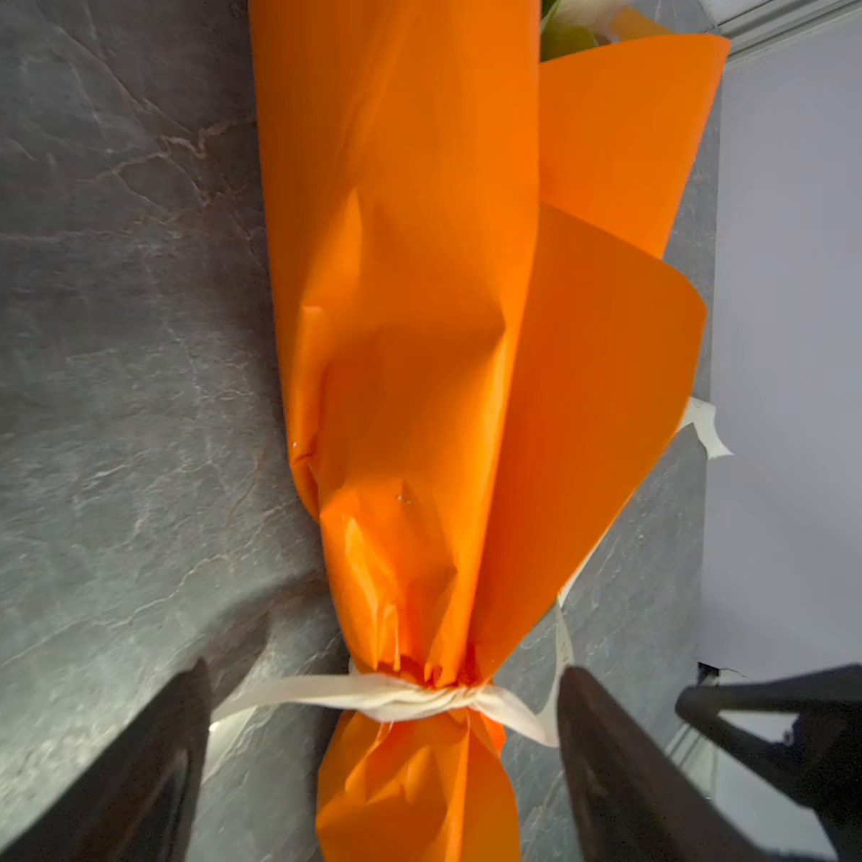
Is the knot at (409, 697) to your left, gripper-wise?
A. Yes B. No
B. No
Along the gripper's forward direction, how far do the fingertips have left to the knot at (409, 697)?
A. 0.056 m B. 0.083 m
A. 0.056 m
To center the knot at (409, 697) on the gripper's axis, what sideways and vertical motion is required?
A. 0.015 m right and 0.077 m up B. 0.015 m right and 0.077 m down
B. 0.015 m right and 0.077 m down
